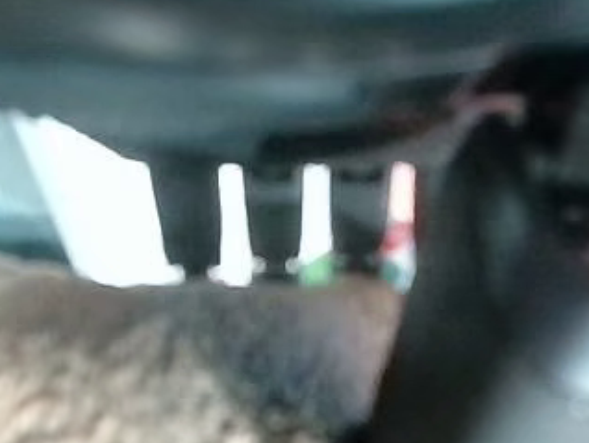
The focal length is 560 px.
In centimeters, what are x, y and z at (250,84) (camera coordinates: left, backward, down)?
(0.5, -6.5, -1.4)

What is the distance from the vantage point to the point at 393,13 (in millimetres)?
60

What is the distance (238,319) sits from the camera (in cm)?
10.2

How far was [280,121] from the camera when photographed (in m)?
0.073

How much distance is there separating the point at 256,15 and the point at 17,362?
2.73 inches

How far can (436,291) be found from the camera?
0.211ft

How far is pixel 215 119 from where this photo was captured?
73 mm

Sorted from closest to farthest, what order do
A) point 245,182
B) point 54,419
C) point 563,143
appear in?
point 563,143, point 54,419, point 245,182

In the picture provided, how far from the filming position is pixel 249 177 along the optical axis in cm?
12.3

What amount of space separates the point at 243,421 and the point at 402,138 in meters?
0.053

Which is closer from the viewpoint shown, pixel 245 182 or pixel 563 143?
pixel 563 143

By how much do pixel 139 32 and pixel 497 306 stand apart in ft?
0.148

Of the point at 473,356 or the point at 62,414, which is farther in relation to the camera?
the point at 62,414

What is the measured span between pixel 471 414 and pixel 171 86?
0.162 feet

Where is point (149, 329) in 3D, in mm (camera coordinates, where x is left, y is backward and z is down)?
(26, -100, 19)

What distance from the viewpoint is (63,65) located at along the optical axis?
2.52 inches

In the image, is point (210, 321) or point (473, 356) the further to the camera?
point (210, 321)

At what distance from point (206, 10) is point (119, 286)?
0.063 metres

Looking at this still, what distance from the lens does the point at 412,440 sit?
0.070 m

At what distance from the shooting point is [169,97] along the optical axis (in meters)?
0.068

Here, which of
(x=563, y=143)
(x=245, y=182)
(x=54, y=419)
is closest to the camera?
(x=563, y=143)

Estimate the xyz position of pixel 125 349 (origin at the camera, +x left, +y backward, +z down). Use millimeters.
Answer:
(30, -98, 23)

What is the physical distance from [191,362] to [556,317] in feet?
0.215
